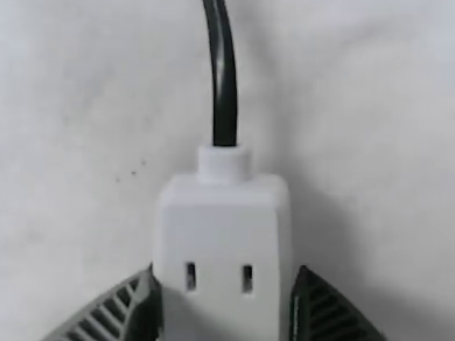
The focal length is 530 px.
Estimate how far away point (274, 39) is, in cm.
11.8
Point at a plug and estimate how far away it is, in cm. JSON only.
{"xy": [222, 242], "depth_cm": 10.9}
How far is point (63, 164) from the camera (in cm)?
14.4
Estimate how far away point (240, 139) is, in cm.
12.8
